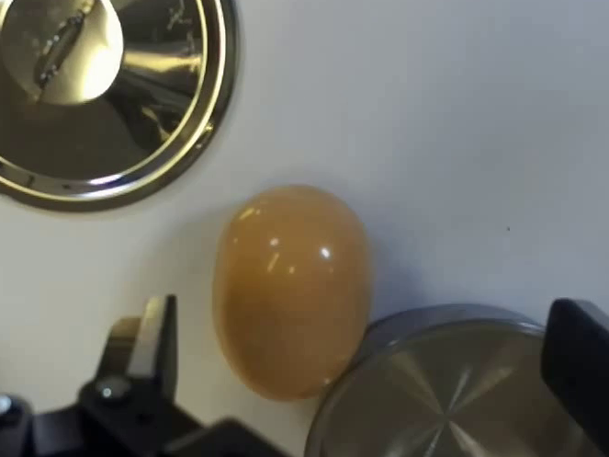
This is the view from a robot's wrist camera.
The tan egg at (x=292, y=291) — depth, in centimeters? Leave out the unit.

17.3

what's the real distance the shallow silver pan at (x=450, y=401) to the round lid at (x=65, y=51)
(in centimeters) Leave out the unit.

15.3

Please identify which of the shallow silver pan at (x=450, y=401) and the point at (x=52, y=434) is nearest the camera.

point at (x=52, y=434)

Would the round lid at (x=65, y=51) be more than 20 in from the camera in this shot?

no

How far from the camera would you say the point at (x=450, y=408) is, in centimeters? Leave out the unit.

20.8

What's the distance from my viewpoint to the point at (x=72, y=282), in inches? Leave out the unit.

8.4

